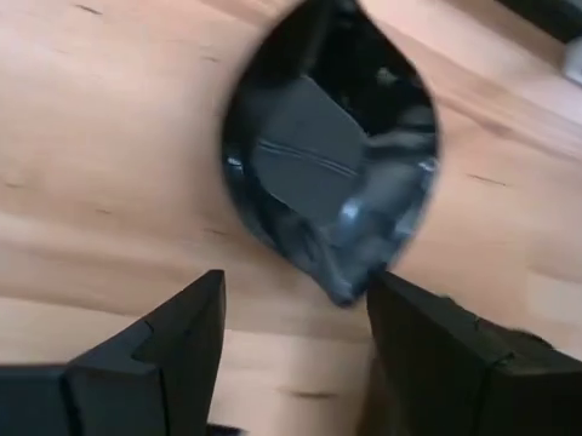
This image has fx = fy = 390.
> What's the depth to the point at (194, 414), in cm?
7.5 cm.
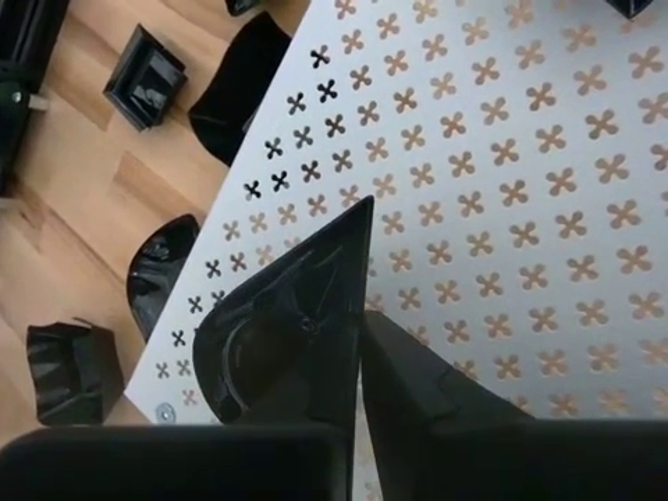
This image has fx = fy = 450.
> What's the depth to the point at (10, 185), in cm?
42.5 cm.
